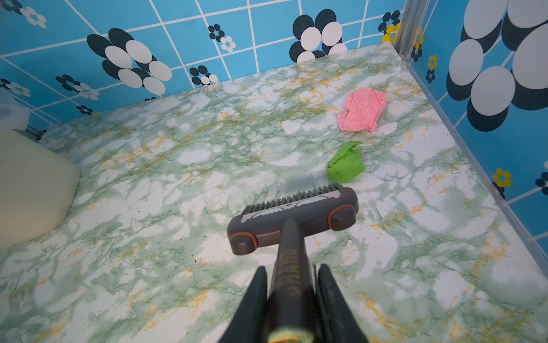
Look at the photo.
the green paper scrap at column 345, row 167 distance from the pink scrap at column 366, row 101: 0.15 meters
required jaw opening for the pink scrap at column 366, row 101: 0.08 meters
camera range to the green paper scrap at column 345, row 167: 0.36 meters
